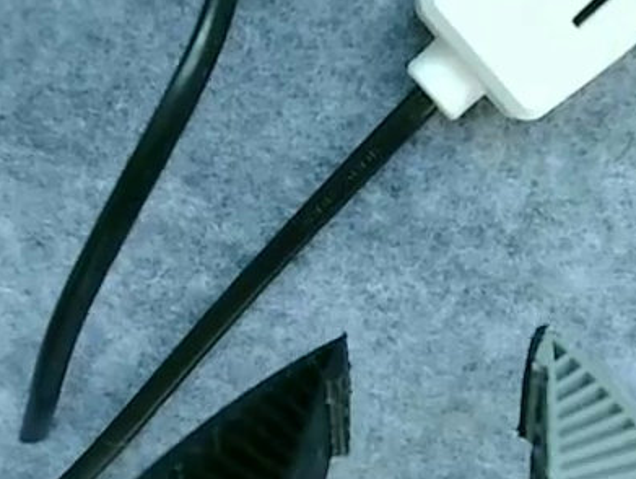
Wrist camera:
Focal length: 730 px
| camera depth of the point at column 47, row 67 | 13.4cm. |
| camera depth of the point at column 213, row 43 | 10.3cm. |
| the point at column 334, row 199 depth estimate | 12.8cm. |
| the point at column 121, row 390 depth estimate | 14.8cm. |
| nearer of the point at column 466, row 30 and the point at column 283, row 129 | The point at column 466, row 30. |
| distance from camera to the point at column 256, row 264 | 13.5cm. |
